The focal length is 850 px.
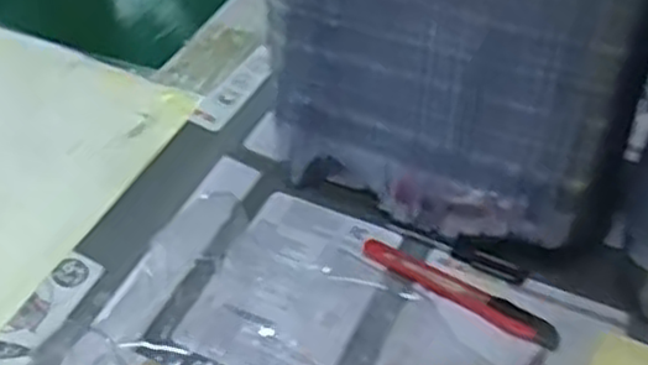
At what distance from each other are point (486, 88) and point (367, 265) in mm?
139

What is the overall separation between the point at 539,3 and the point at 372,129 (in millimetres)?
135

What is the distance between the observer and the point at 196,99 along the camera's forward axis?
0.603 metres

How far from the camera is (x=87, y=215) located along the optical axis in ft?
1.727

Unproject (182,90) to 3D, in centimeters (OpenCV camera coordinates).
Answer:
(-10.2, -6.6, 61.1)

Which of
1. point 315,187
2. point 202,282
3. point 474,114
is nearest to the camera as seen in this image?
point 474,114

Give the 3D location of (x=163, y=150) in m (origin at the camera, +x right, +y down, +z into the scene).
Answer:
(-0.108, -0.022, 0.569)

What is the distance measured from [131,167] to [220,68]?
11.7cm

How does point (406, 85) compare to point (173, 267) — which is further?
point (173, 267)

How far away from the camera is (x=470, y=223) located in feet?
1.639

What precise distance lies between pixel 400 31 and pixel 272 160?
7.03 inches

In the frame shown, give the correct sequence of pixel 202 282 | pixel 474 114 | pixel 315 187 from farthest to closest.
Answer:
pixel 315 187, pixel 202 282, pixel 474 114

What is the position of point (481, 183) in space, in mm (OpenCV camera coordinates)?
(88, 1, 471)

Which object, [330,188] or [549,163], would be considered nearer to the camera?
[549,163]

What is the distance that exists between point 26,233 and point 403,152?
234mm

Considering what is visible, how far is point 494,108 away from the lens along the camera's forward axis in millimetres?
431

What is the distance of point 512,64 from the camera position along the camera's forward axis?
0.407 metres

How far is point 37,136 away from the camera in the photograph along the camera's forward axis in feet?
1.884

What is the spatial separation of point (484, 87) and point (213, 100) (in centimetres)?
23.8

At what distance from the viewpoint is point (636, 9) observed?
0.372 metres

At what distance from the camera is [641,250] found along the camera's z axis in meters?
0.451

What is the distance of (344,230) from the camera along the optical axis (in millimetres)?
530

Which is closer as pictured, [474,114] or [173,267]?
[474,114]
